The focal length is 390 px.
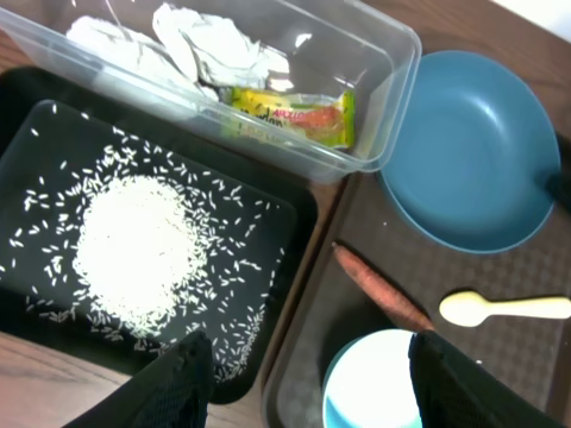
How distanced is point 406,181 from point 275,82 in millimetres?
164

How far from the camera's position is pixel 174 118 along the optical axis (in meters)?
0.33

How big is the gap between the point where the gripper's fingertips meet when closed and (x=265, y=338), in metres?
0.26

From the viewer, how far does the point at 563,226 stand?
1.383ft

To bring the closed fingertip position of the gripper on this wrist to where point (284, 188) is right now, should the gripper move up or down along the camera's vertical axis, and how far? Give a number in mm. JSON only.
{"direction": "up", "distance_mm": 57}

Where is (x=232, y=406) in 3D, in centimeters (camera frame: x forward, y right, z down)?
(33.2, -4.5, 16.5)

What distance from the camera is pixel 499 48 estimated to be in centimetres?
45.0

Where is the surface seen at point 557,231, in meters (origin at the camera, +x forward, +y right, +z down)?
(0.419, 0.310, 0.020)

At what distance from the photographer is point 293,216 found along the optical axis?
36.6cm

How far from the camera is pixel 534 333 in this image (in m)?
0.39

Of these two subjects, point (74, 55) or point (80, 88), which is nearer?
point (74, 55)

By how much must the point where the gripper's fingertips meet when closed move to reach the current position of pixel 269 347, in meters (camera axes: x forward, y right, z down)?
(0.247, -0.019, 0.084)

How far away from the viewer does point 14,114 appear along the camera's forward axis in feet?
1.07

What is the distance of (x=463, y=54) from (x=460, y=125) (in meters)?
0.07

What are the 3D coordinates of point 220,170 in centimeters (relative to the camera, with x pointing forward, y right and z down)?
(35.8, -5.9, -4.0)

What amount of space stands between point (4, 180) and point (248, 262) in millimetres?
211

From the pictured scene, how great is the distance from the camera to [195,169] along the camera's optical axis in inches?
14.02

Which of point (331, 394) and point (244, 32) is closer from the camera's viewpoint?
point (331, 394)

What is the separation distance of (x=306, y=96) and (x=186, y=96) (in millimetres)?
137

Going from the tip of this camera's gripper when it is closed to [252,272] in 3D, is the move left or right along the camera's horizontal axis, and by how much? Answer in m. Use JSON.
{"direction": "left", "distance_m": 0.034}

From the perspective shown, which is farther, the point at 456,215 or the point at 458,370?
the point at 456,215

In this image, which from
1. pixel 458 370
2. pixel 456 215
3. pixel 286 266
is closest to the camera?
pixel 458 370

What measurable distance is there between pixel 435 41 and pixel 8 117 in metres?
0.43

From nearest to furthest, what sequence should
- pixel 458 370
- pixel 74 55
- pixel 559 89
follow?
pixel 458 370, pixel 74 55, pixel 559 89

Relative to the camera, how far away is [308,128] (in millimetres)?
373

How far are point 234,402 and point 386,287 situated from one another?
167mm

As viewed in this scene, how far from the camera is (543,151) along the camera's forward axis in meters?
0.39
